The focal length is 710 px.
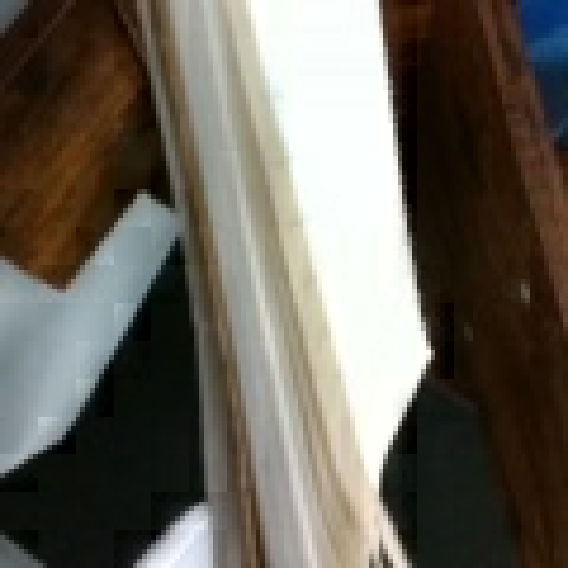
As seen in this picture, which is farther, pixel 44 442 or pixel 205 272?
pixel 44 442

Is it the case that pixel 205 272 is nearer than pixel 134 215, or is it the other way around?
pixel 205 272

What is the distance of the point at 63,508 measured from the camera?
0.699 m

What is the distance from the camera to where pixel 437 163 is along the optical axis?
1.126 ft

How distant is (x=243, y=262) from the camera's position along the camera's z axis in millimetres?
82

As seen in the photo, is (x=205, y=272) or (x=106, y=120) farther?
(x=106, y=120)

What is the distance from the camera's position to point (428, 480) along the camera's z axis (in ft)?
2.134

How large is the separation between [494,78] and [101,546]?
0.604m

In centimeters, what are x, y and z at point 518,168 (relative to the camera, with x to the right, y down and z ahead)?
(7.0, -4.6, 23.9)

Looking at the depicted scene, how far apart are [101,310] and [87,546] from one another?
0.315 metres

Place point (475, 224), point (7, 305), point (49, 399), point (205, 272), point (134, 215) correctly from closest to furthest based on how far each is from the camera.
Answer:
point (205, 272), point (475, 224), point (7, 305), point (134, 215), point (49, 399)

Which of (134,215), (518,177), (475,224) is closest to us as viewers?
(518,177)

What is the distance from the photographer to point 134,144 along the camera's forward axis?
36.0cm

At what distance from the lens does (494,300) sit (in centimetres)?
29.6

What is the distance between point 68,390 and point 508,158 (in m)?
0.399

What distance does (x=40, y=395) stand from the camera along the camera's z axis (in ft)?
1.615

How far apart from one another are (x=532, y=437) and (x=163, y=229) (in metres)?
0.314

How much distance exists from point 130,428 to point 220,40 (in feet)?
2.136

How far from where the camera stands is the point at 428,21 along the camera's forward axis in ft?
1.025

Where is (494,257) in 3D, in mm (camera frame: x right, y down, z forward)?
(74, -19, 284)

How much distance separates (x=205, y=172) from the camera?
0.080 meters

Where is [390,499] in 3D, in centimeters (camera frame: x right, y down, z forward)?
(7.6, 17.6, 65.7)

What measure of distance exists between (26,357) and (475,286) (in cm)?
27.2
